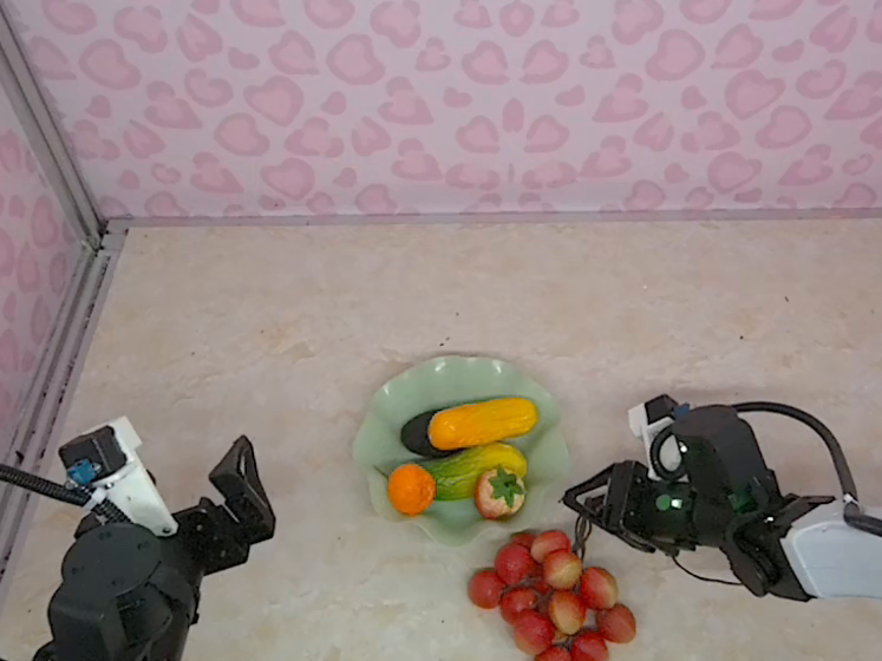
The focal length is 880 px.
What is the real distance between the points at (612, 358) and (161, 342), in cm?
56.3
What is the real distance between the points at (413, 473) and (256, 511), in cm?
27.0
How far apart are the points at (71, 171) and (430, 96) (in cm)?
49.5
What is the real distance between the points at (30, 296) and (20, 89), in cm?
26.1
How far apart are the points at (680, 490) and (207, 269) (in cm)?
69.9
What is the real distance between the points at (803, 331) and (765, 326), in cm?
4.8
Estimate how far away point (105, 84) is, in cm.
109.5
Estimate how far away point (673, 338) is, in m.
1.107
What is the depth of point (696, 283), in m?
1.159
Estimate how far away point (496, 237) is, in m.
1.211
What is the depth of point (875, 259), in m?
1.193
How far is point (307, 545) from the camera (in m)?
0.934
